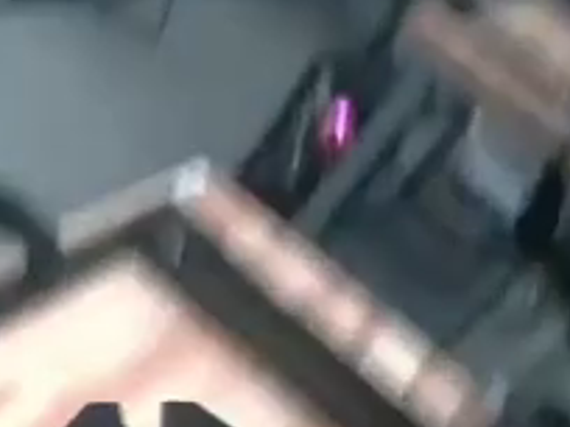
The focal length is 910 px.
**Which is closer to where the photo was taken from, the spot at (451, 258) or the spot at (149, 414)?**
The spot at (149, 414).

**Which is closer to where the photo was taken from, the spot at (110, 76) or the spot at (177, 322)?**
The spot at (177, 322).

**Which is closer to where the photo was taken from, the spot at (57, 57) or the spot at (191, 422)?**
The spot at (191, 422).

